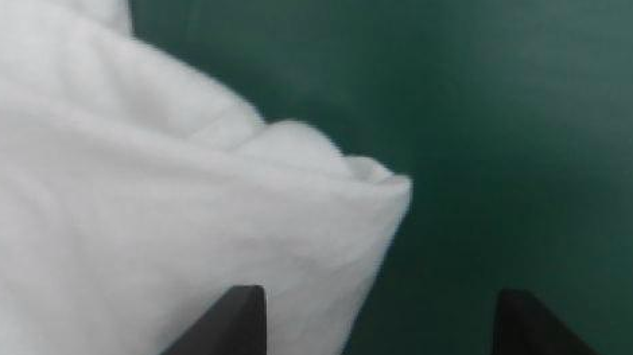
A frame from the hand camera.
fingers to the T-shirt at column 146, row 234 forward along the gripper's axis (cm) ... 2.5
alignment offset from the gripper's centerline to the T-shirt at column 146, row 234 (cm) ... left by 5.0 and up by 0.8
